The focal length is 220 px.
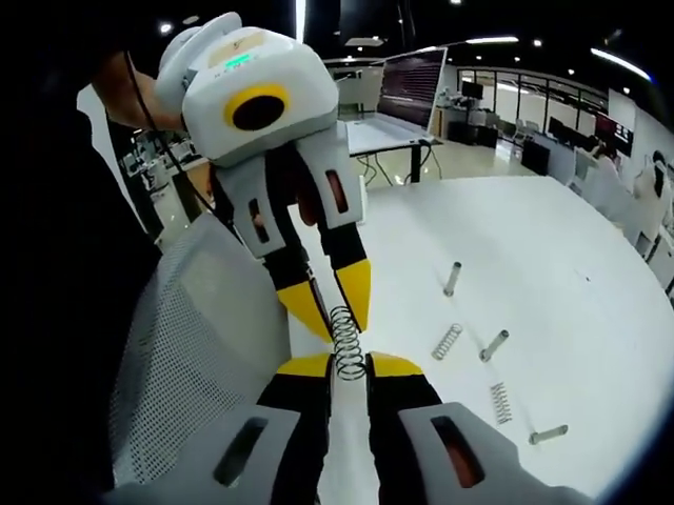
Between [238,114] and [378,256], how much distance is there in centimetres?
33.4

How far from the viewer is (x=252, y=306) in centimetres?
28.2

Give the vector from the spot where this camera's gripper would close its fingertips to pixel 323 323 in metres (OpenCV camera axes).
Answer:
(-0.017, -0.021, 0.006)

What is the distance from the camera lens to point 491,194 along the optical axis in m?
0.534

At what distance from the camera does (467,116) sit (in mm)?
3496

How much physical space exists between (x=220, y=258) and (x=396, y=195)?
0.446m

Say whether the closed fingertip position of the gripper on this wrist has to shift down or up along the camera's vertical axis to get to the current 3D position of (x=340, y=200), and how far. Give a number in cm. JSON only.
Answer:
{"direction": "up", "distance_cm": 9.4}

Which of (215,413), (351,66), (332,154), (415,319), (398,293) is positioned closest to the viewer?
(332,154)

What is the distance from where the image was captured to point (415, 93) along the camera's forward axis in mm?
440

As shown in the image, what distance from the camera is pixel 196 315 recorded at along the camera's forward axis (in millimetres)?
202

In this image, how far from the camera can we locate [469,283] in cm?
31.1

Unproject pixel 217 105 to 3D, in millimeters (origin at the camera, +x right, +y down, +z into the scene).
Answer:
(-50, -59, 61)

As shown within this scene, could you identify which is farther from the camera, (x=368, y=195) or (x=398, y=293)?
(x=368, y=195)

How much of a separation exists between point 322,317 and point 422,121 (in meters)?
0.517

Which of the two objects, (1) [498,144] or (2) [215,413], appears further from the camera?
(1) [498,144]

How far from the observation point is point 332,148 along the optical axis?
11.8 cm

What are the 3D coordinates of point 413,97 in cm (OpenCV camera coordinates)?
(17.6, -41.8, 45.3)

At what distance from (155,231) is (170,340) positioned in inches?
107.34

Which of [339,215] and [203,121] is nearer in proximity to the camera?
[203,121]

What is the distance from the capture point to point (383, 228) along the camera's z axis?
441mm

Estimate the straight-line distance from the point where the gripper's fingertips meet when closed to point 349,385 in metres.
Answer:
0.128

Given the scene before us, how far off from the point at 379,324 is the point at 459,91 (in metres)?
5.427

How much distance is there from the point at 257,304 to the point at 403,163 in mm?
3062

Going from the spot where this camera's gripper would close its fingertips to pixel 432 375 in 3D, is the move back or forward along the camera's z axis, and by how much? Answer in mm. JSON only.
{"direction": "forward", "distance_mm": 93}

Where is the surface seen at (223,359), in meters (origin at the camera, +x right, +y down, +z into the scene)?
(-0.144, 0.121, 0.215)

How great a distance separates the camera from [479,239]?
1.272 ft

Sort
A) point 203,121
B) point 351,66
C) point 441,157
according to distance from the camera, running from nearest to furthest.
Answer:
point 203,121 → point 441,157 → point 351,66
